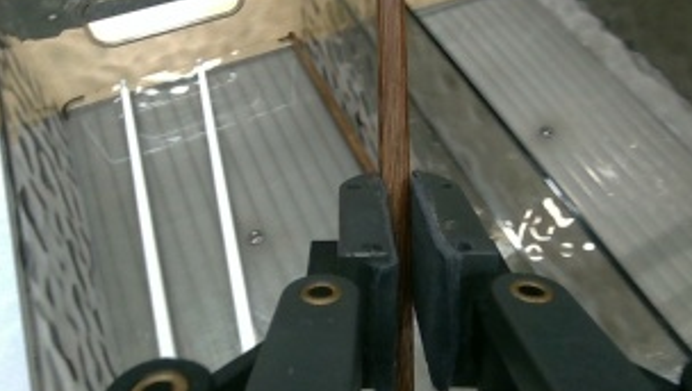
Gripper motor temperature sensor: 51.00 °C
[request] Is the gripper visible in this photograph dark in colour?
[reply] Yes, the gripper is dark in colour.
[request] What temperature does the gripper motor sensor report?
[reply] 51.00 °C
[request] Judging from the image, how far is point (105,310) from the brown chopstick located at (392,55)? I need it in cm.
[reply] 19cm
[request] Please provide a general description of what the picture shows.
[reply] A dark gripper grasps a brown wooden stick above containers with ribbed grey bottoms, and the one on the left holds two pale, shiny sticks and another brown stick.
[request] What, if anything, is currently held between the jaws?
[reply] A brown wooden stick
